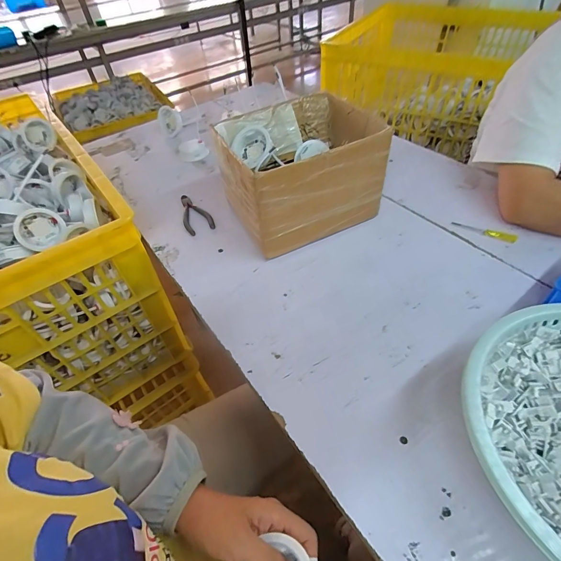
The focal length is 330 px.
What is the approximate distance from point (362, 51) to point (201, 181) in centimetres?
86.3

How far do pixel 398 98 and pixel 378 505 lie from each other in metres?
1.28

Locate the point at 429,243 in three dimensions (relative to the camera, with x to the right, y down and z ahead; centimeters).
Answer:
(24.6, -6.1, 55.1)

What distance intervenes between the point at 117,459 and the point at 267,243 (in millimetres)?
332

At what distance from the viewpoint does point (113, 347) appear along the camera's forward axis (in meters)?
0.72

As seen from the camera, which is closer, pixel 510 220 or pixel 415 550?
pixel 415 550

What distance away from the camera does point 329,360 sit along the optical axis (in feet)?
1.37

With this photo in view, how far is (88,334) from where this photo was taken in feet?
2.12

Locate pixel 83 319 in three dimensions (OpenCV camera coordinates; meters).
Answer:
(-0.372, 0.073, 0.630)

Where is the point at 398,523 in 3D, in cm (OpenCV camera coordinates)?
(10.8, 22.3, 30.6)

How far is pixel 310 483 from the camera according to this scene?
1.02 meters

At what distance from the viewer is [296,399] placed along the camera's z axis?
388 mm

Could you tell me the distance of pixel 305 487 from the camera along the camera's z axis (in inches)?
40.11

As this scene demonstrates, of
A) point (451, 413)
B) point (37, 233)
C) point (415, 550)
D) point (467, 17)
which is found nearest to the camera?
point (415, 550)

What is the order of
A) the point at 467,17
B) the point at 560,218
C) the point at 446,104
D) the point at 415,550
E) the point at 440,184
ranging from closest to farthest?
the point at 415,550 → the point at 560,218 → the point at 440,184 → the point at 446,104 → the point at 467,17

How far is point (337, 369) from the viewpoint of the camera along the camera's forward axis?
0.41m

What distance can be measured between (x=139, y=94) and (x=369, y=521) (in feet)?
9.47

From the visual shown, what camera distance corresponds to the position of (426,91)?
3.733 ft

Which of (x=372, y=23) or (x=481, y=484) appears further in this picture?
(x=372, y=23)

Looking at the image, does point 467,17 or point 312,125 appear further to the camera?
point 467,17

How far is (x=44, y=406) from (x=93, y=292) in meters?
0.33

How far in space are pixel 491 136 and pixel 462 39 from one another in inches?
49.77

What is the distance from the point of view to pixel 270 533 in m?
0.29
